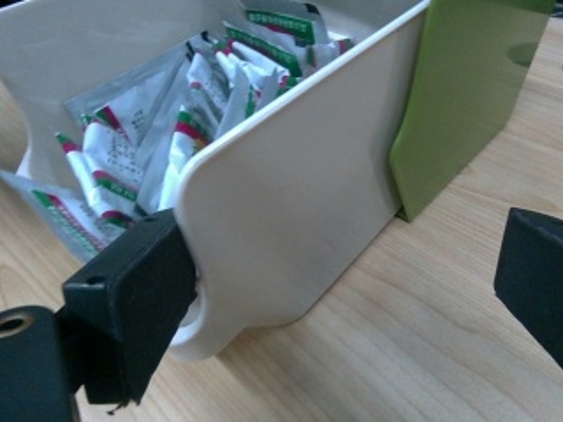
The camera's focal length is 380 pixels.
How far into the scene is the spot at pixel (x=206, y=255), counting from the camera, in centimeters? Answer in a sentence.
It's about 8.5 centimeters away.
How distant is the spot at pixel (x=326, y=364) from the spot at pixel (x=541, y=62), in centimeters? Tell me briefly.
roughly 30.6 centimeters
At what distance from the camera does the spot at pixel (x=90, y=252) appear, in centimeters? Tell me briefly.
13.2 centimeters from the camera.
